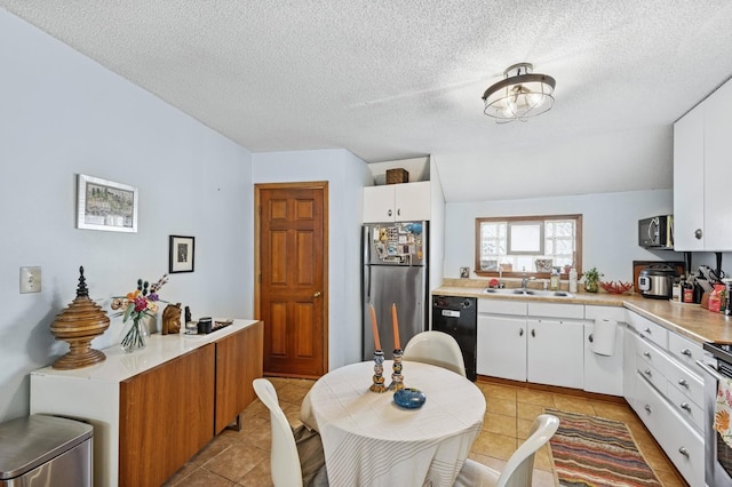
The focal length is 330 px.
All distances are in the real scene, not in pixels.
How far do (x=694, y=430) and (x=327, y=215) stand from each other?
3.00 meters

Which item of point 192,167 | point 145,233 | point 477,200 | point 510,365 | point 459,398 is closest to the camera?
point 459,398

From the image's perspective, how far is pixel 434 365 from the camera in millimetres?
2109

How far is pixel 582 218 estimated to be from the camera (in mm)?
3631

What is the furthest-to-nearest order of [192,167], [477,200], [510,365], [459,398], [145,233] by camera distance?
[477,200]
[510,365]
[192,167]
[145,233]
[459,398]

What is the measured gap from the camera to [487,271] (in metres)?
3.97

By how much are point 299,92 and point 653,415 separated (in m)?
3.29

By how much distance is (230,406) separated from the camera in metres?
2.31

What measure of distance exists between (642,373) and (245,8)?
3.48 metres

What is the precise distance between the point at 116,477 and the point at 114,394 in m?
0.38

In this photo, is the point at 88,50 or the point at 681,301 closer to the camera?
the point at 88,50

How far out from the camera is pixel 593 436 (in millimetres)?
2422

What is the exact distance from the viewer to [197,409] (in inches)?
78.8

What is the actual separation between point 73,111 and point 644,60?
123 inches

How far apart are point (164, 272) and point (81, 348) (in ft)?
2.72

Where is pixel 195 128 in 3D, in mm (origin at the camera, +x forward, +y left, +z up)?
(2736, 1415, 951)

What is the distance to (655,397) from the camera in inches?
88.4

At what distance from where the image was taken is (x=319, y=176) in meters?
3.47

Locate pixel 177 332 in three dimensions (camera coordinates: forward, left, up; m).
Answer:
(2.29, 1.30, -0.61)

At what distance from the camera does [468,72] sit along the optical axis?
1.95 metres

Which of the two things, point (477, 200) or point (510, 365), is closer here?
point (510, 365)

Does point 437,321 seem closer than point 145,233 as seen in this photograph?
No

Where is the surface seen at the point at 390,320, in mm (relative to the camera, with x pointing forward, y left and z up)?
(3570, -266, -834)
